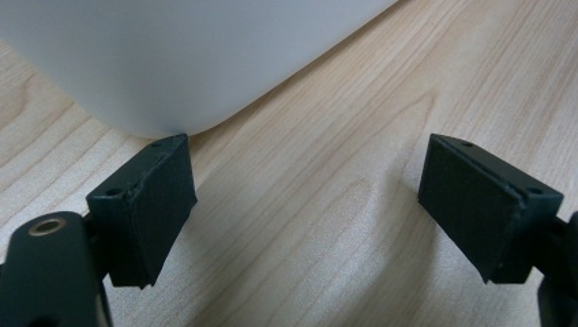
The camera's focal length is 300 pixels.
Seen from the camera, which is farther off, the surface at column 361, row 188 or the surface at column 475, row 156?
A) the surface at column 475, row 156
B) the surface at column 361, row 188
B
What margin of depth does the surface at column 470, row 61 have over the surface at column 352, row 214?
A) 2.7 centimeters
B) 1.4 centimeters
A
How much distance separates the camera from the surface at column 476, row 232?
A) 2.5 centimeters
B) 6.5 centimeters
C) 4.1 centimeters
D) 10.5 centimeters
B
